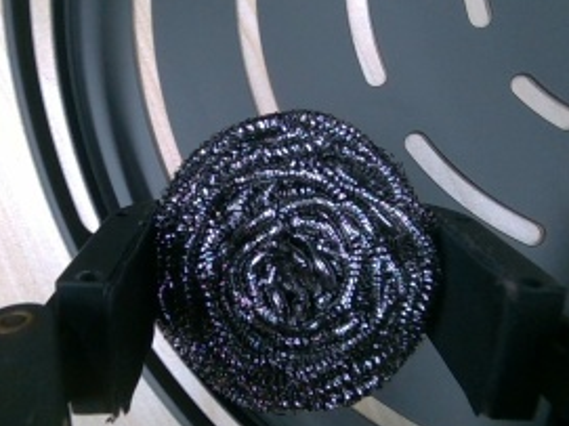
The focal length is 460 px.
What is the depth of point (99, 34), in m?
0.175
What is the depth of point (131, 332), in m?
0.069
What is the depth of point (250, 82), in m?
0.169
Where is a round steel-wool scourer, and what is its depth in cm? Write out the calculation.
Location: (299, 269)
Endpoints: (289, 112), (304, 407)
Span in pixels = sqrt((304 - 289)^2 + (407 - 112)^2) = 295 px
Actual span: about 4.9 cm
Distance from the camera = focal length * actual span / span in pixels = 460 * 4.9 / 295 = 7.6 cm
